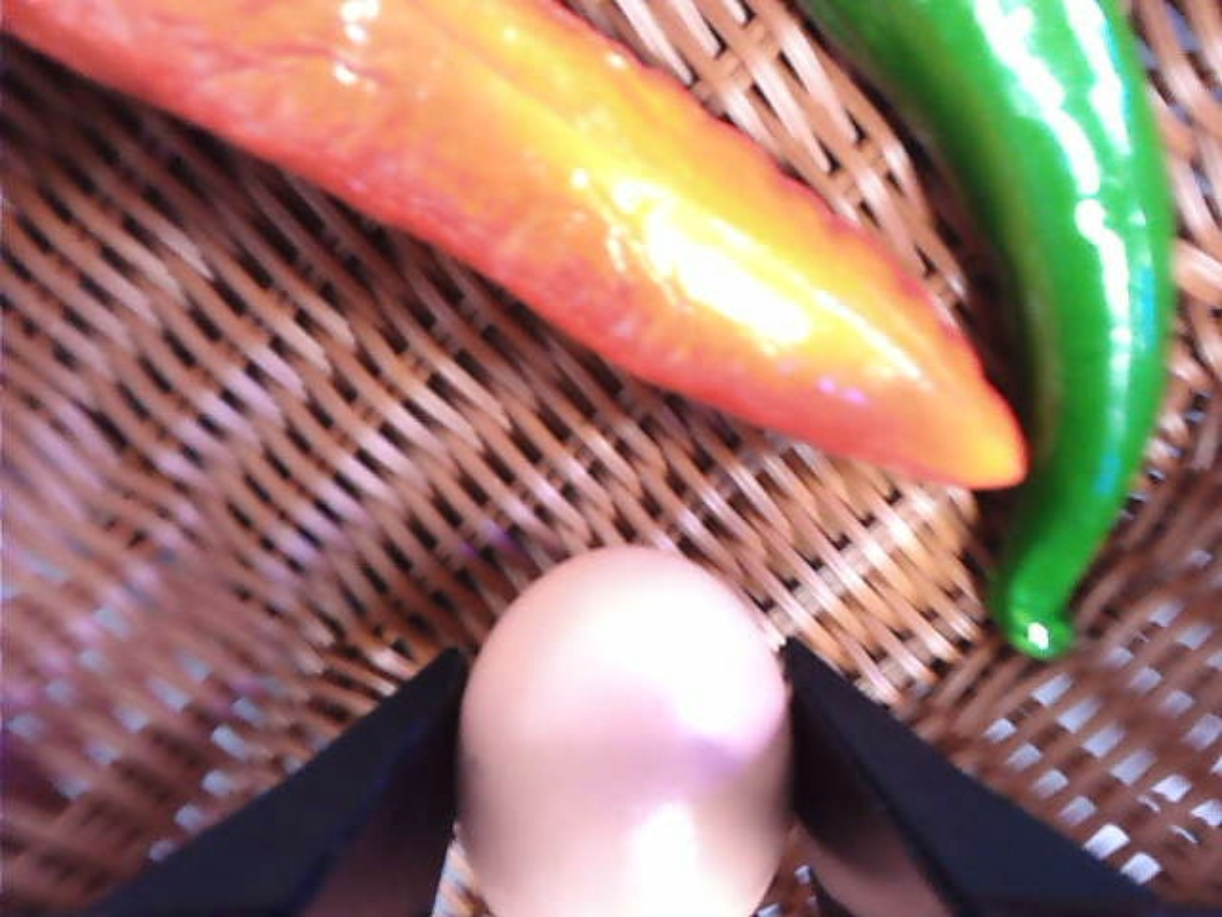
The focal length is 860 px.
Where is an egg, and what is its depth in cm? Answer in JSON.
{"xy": [625, 744], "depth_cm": 9.6}
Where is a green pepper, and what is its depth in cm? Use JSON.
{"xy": [1020, 90], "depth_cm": 9.9}
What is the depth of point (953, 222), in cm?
12.4
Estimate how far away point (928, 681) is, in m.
0.149
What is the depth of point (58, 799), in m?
0.104
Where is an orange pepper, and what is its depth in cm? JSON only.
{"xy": [489, 128], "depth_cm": 9.2}
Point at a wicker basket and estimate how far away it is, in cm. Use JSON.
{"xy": [298, 449], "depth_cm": 13.2}
